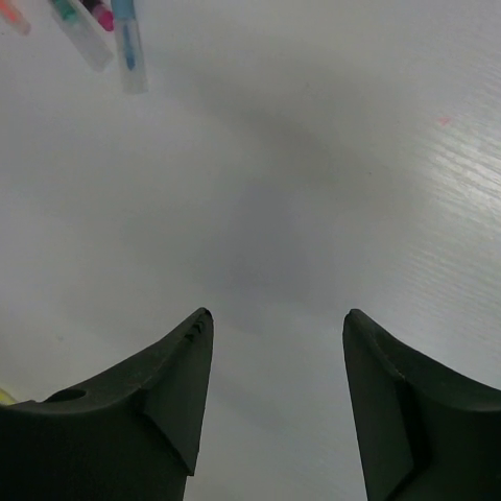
Query: From the camera's view, which side of the orange highlighter at (14, 16) faces away from the pen at (127, 39), left or right, so a sideways reach there won't hit the pen at (127, 39)?
Result: left
Query: In the picture, if the pen at (127, 39) slid a little to the left, would the sideways gap between the pen at (127, 39) and the orange highlighter at (14, 16) widen?
Result: no
